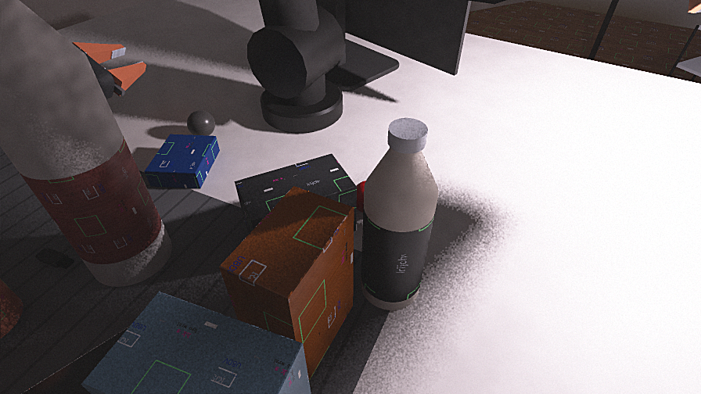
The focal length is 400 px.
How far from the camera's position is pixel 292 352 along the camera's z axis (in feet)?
0.746

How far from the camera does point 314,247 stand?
0.297 meters

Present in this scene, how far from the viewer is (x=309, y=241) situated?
0.988ft

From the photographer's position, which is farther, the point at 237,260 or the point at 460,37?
the point at 460,37

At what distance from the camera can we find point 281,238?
0.995 feet

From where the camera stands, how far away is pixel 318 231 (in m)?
0.309

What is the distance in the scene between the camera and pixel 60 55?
12.09 inches

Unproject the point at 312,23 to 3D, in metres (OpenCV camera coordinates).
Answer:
(-0.055, -0.253, 0.590)

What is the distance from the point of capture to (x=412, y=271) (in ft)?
1.265

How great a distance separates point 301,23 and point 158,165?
0.284 metres

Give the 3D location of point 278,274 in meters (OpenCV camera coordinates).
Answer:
(-0.050, 0.053, 0.279)

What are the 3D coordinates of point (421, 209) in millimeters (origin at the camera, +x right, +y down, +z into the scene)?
(58, 10, 329)

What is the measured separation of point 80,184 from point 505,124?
611mm

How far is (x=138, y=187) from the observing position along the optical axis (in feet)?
1.329

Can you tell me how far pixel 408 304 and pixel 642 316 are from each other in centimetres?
24.3

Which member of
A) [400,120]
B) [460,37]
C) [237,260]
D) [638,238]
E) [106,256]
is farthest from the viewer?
[460,37]

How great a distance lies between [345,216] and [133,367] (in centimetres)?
17.1

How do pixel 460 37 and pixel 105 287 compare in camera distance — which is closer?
pixel 105 287

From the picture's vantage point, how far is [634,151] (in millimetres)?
631

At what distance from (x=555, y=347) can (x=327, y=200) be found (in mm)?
270

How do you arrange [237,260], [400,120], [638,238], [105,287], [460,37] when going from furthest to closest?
[460,37]
[638,238]
[105,287]
[400,120]
[237,260]

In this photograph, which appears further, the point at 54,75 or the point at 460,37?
the point at 460,37

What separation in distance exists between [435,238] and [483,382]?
17.5 centimetres
